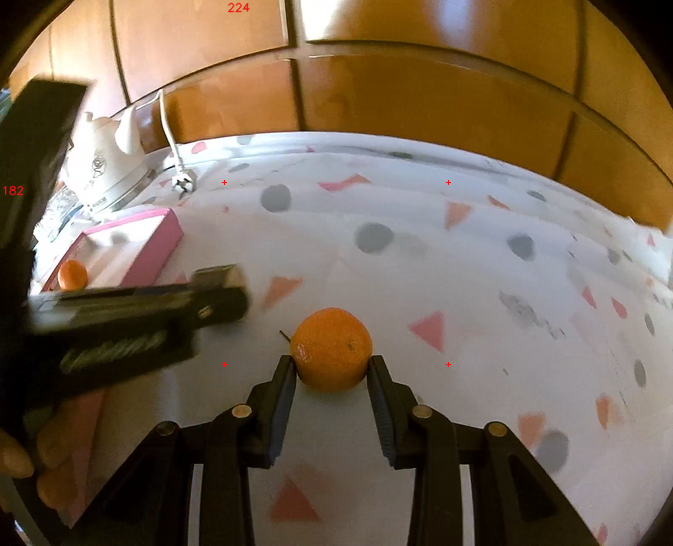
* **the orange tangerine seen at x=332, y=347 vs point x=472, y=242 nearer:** the orange tangerine seen at x=332, y=347
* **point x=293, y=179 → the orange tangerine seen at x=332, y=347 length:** 22 centimeters
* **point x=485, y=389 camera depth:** 12 centimeters
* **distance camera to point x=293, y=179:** 26 centimeters
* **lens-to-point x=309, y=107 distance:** 29 centimeters
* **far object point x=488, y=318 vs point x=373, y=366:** point x=488, y=318
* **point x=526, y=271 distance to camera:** 17 centimeters
